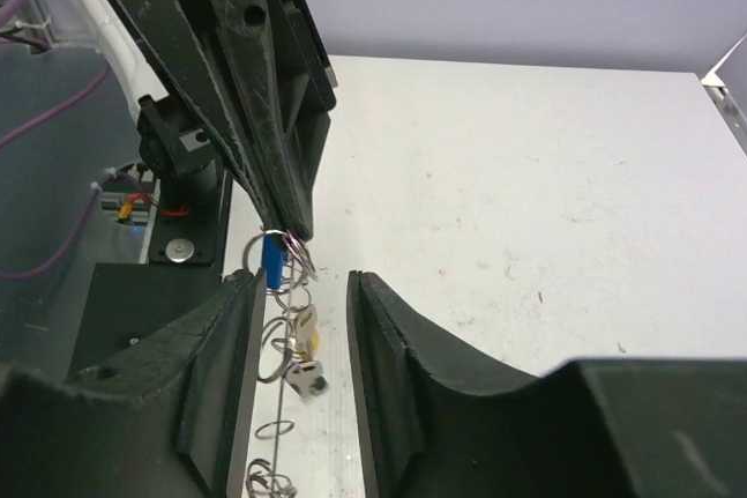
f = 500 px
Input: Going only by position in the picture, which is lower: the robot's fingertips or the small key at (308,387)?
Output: The small key at (308,387)
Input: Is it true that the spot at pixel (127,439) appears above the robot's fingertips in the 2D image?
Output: No
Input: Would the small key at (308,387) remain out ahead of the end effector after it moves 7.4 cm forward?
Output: Yes
